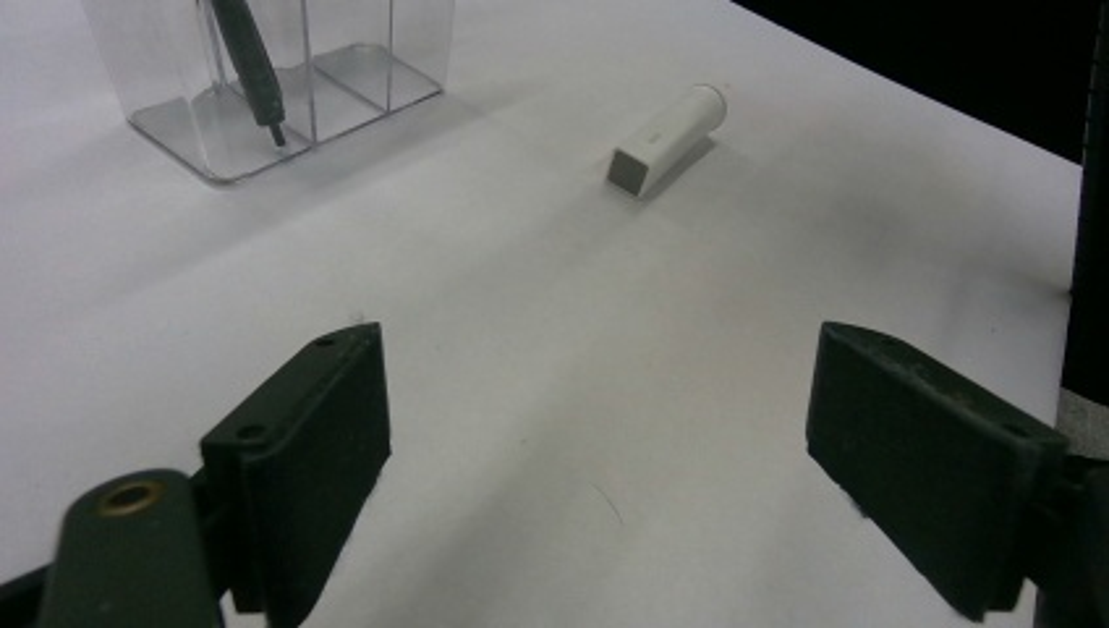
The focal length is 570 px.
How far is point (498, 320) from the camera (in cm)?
19.5
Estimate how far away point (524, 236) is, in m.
0.228
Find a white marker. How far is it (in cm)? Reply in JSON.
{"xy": [665, 139], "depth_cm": 26.1}
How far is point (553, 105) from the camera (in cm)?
30.1
